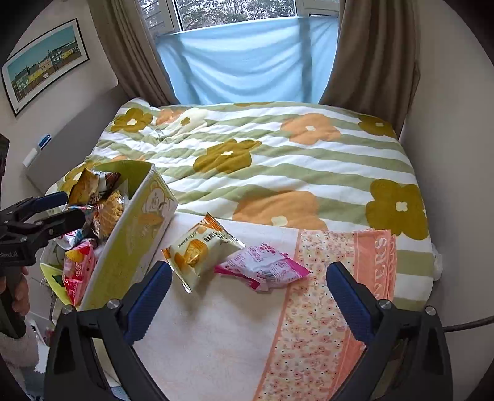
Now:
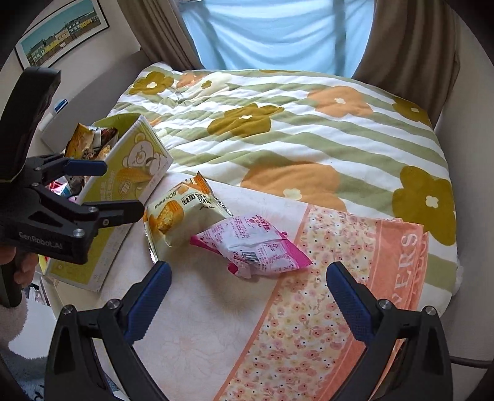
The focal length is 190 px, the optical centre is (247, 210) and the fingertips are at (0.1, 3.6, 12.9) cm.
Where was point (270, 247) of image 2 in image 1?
[279, 265]
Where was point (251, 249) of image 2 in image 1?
[267, 268]
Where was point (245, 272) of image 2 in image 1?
[265, 286]
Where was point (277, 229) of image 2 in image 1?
[280, 252]
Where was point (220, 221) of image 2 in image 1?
[237, 251]
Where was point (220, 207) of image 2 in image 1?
[234, 241]
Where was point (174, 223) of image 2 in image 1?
[201, 257]
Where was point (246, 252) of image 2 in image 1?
[265, 271]
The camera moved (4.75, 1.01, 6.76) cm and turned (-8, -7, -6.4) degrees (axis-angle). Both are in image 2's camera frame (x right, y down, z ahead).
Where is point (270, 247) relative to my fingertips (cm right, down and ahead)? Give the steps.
Same point in image 1: (279, 265)
Lens distortion: small
Corrected for the turn = (279, 265) rotated by (8, 7, 6.4) degrees = (297, 243)
Shift in x = 297 - 270 = 27 px
Pixels from centre = 297 - 247 = 50 px
Depth = (focal length · move right - pixels from centre · move ahead) / shift = (190 · 4.75 - 50 · 6.76) / 27 = (902.5 - 338) / 27 = 564.5 / 27 = 20.9 cm
Right of the camera = (x - centre x) · depth / focal length = (270 - 247) · 20.9 / 190 = 2.5 cm
Down from the camera = (y - centre y) · depth / focal length = (247 - 210) · 20.9 / 190 = 4.1 cm
From the fingertips = (right, down, depth) - fingertips = (2.5, 4.1, 20.9) - (0.1, 3.6, 12.9) = (2.4, 0.5, 8.0) cm
Between the fingers? no
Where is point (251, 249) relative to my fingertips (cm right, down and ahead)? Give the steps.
Same point in image 1: (267, 268)
Lens distortion: small
Corrected for the turn = (267, 268) rotated by (8, 7, 6.4) degrees = (285, 244)
Shift in x = 285 - 251 = 34 px
Pixels from centre = 285 - 247 = 38 px
Depth = (focal length · move right - pixels from centre · move ahead) / shift = (190 · 4.75 - 38 · 6.76) / 34 = (902.5 - 256.88) / 34 = 645.62 / 34 = 19.0 cm
Right of the camera = (x - centre x) · depth / focal length = (251 - 247) · 19.0 / 190 = 0.4 cm
Down from the camera = (y - centre y) · depth / focal length = (249 - 210) · 19.0 / 190 = 3.9 cm
From the fingertips = (right, down, depth) - fingertips = (0.4, 3.9, 19.0) - (0.1, 3.6, 12.9) = (0.3, 0.3, 6.1) cm
Between the fingers? no
